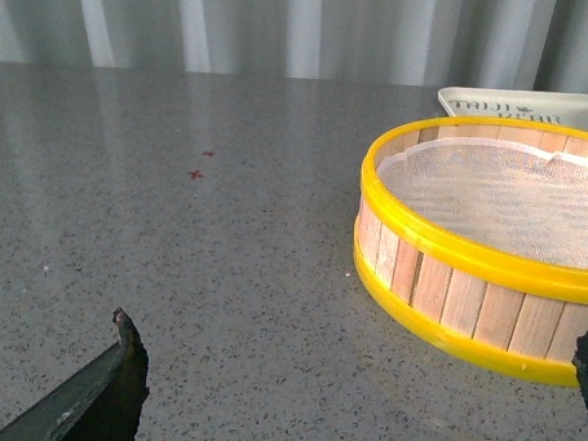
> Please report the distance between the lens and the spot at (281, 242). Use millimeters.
I'd say 360 millimeters.
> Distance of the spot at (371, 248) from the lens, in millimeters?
The camera is 302 millimeters from the spot at (371, 248).
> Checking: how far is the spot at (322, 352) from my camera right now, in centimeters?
Roughly 26.6 centimeters.
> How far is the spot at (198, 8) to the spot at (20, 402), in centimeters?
The distance is about 59.5 centimeters.
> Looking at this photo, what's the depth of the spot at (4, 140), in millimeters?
I'd say 515 millimeters.
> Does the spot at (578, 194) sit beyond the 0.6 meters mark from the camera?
No
